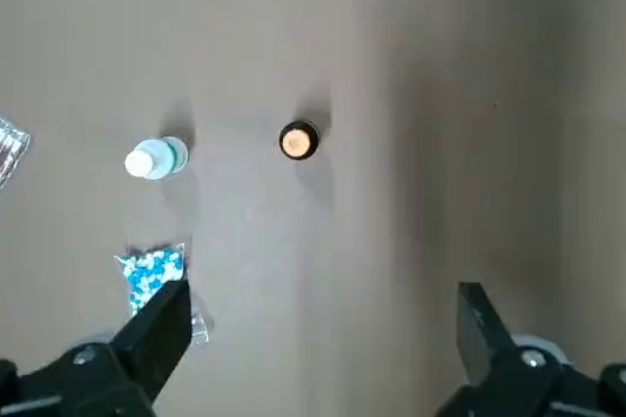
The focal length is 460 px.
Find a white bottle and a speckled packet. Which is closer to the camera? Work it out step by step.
White bottle: pixel (162, 157), depth: about 51.3 cm
Speckled packet: pixel (149, 269), depth: about 58.1 cm
Comparison: 51.3 < 58.1
Closer to the camera: white bottle
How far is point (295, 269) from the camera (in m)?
0.600
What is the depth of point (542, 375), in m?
0.090
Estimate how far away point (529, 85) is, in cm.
59.5
